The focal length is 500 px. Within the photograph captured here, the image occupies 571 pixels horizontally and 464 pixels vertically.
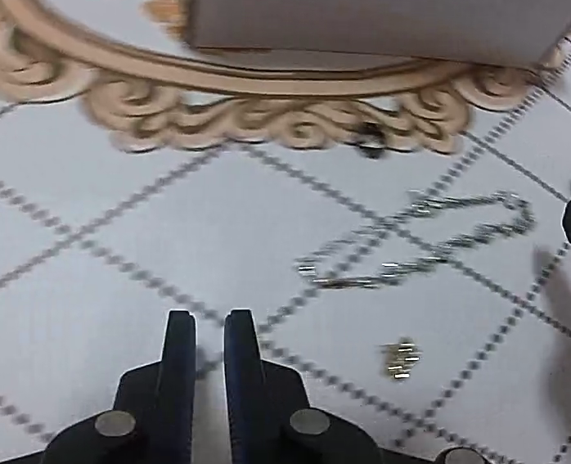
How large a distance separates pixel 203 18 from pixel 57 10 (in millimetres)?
65

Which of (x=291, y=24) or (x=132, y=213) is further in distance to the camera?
(x=291, y=24)

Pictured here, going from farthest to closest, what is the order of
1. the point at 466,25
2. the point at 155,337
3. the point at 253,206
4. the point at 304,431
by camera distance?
the point at 466,25
the point at 253,206
the point at 155,337
the point at 304,431

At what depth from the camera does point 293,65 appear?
0.19 m

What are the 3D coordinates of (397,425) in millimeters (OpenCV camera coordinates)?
(37, 62, 151)

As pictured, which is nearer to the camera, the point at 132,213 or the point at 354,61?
the point at 132,213

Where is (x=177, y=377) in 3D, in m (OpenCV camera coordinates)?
(-0.019, 0.027, 0.088)

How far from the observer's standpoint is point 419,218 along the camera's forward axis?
17.8 centimetres

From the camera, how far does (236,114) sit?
175mm

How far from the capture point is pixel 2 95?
156 mm

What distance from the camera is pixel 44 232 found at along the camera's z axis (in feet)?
0.47

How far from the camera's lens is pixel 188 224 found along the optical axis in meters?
0.16

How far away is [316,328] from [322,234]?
31 millimetres

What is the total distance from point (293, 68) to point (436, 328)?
110 millimetres

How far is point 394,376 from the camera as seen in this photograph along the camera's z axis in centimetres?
15.6

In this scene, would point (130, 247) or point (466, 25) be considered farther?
point (466, 25)

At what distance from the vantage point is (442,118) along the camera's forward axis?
198 millimetres

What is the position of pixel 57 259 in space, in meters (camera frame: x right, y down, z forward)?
(-0.069, 0.009, 0.143)

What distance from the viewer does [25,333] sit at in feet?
0.44

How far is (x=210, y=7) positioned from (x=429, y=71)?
0.10m

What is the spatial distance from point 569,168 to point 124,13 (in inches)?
8.24

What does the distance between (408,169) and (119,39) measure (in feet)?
0.40

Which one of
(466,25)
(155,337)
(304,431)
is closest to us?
(304,431)
